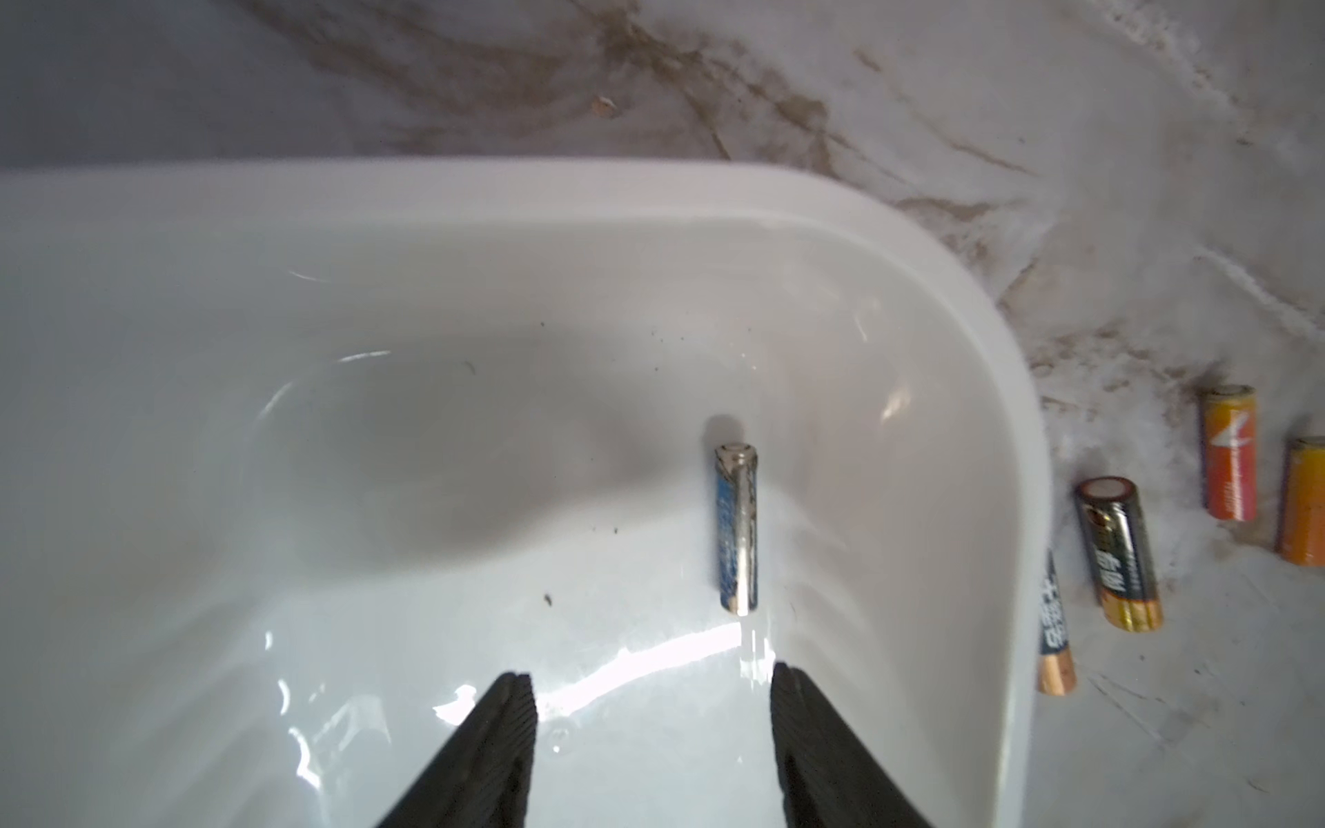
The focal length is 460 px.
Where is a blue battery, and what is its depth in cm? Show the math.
Location: (738, 461)
Edge pixels: (735, 443), (740, 615)
Span in the image = √((740 − 735)² + (615 − 443)²) = 172 px
Real span ≈ 4.7 cm
Depth = focal length × real span ÷ span in the image = 460 × 4.7 ÷ 172 = 12.6 cm
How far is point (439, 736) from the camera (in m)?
0.12
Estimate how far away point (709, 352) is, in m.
0.12
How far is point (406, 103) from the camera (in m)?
0.10
